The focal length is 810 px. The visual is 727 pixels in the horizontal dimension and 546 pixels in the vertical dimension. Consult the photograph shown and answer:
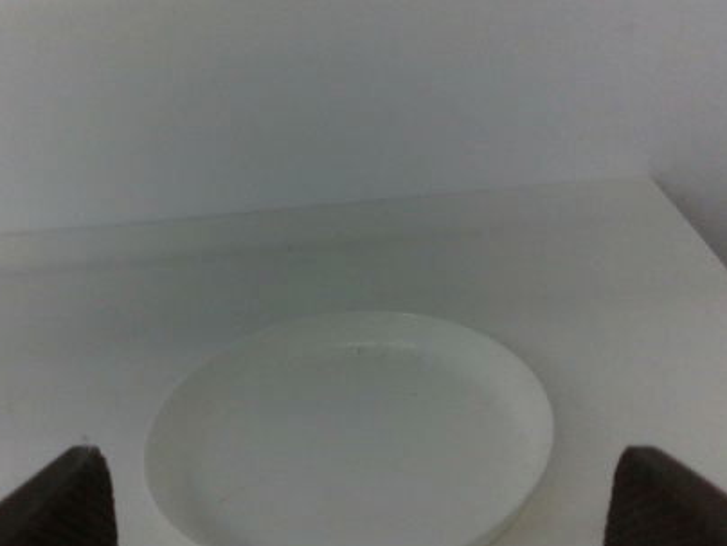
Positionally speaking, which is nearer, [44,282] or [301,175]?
[44,282]

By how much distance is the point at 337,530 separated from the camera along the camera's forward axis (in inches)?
13.12

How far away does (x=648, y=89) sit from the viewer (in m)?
0.608

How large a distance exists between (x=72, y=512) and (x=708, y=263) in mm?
484

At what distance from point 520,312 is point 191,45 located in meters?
0.304

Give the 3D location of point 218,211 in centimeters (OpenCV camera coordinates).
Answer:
(-11.7, -4.9, 65.1)

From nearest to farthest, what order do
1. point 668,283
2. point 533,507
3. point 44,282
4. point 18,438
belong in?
point 533,507, point 18,438, point 668,283, point 44,282

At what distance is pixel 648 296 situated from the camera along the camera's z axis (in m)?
0.486

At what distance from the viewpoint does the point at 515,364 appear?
397mm

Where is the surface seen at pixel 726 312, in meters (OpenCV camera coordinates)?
(0.200, 0.022, 0.465)

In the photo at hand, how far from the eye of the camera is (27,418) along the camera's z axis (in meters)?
0.424

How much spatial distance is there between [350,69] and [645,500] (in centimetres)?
52.4

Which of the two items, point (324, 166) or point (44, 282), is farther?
point (324, 166)

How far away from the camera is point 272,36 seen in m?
0.584

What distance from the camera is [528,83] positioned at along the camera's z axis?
1.984 ft

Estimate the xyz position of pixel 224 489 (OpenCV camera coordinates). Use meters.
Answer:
(-0.062, 0.096, 0.357)

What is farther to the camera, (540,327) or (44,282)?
(44,282)

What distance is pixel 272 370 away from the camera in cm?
43.0

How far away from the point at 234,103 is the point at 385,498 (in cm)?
35.9

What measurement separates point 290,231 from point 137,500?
28.1 cm

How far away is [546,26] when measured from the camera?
1.920 ft

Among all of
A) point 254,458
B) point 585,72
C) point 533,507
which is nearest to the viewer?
point 533,507

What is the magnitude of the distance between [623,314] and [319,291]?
0.183 m
